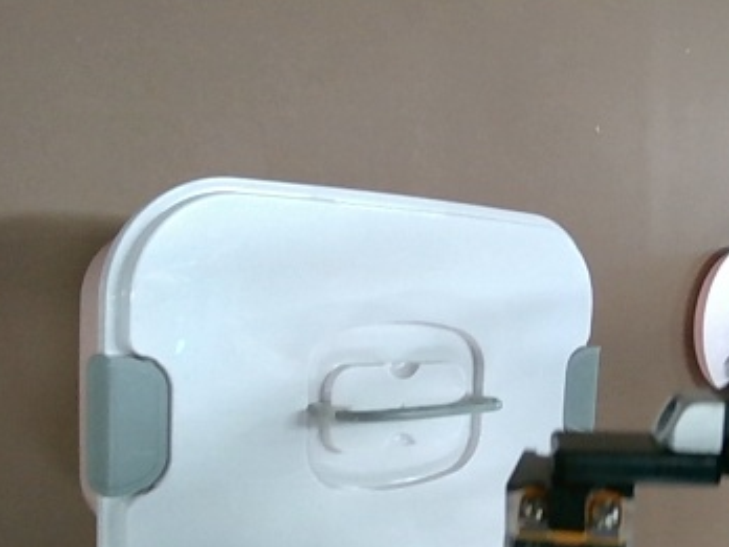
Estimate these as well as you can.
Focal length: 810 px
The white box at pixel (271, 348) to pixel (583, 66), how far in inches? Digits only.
18.8

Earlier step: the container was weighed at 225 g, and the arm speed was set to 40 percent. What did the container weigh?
The container weighed 225 g.

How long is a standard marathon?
A standard marathon is about 42.2 kilometres long.

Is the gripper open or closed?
It's not possible to tell, because only part of the gripper is in view.

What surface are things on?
They are on a plain brown surface.

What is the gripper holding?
Nothing that can be seen

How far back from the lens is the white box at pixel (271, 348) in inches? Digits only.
16.7

